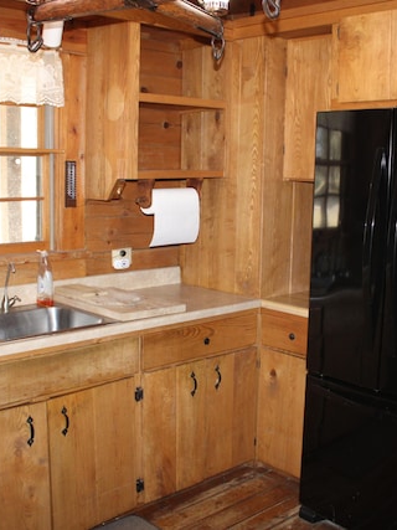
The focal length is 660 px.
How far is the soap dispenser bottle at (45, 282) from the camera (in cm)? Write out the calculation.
Opposite edges: (45, 250), (45, 307)
Physical size: about 25.8 cm
Size in pixels = 307 - 250 = 57 px
Distance = focal length * physical size / size in pixels = 660 * 25.8 / 57 = 298.7 cm
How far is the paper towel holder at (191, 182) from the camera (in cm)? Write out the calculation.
Opposite edges: (136, 193), (199, 191)
Physical size: about 31.3 cm
Size in pixels = sqrt((199 - 136)^2 + (193 - 191)^2) = 63 px
Distance = focal length * physical size / size in pixels = 660 * 31.3 / 63 = 327.9 cm
